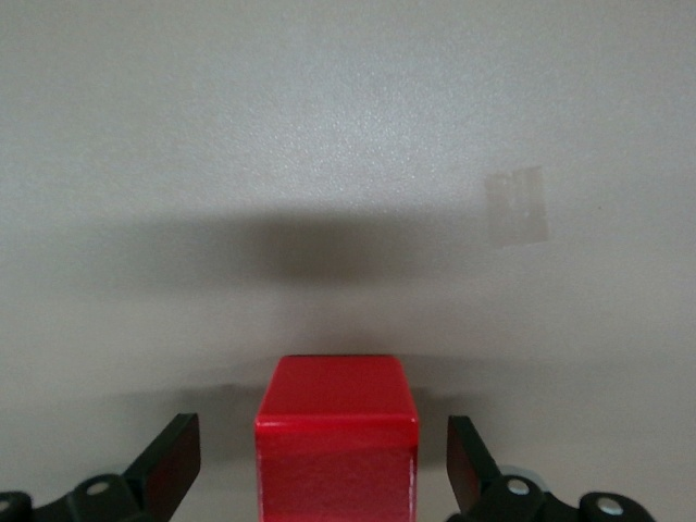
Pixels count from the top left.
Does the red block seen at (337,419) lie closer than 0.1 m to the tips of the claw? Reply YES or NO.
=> YES
